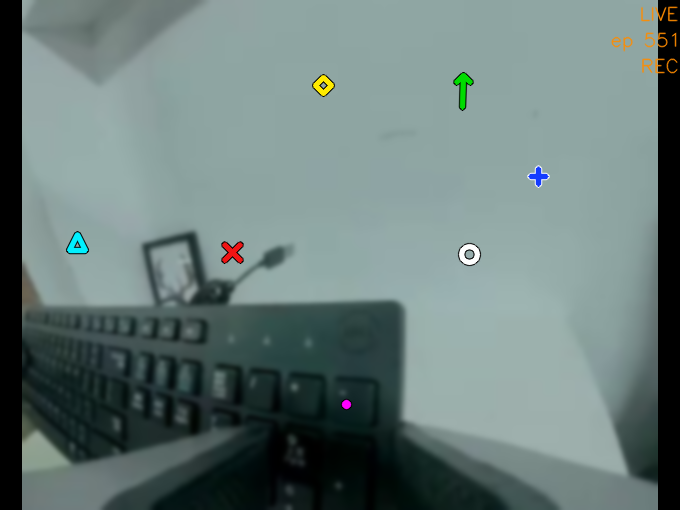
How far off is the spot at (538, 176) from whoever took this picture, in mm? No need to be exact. about 335mm
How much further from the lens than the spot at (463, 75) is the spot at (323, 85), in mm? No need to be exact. about 60mm
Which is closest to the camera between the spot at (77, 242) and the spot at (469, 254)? the spot at (469, 254)
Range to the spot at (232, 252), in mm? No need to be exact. about 545mm
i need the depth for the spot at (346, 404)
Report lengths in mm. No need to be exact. about 98mm
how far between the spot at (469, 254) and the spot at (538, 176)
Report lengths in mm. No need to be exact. about 138mm
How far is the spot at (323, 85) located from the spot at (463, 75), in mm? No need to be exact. about 183mm
